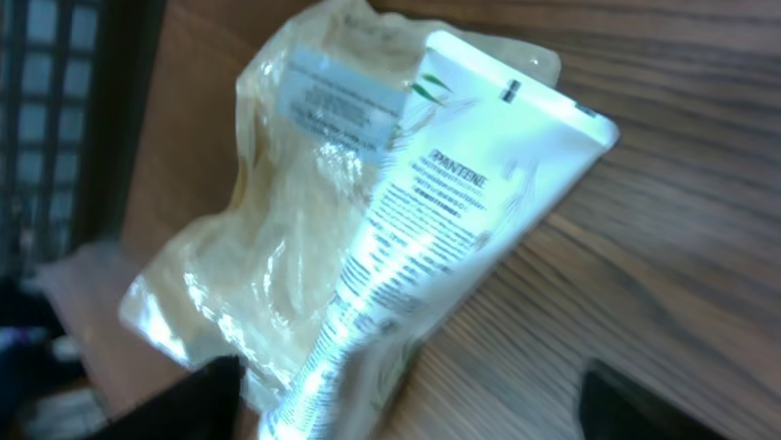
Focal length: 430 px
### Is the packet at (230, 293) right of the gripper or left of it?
The packet at (230, 293)? left.

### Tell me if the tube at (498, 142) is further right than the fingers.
yes

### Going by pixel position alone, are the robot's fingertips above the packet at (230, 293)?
No.

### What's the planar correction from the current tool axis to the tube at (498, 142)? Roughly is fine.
It's 3 cm right and 3 cm up in the gripper's frame.

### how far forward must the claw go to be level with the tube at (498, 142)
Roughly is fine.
It's 8 cm.

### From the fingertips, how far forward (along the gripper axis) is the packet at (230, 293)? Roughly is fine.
13 cm forward.

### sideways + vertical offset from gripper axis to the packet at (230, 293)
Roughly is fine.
Go 10 cm left and 7 cm down.

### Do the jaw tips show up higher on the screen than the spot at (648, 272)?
No.

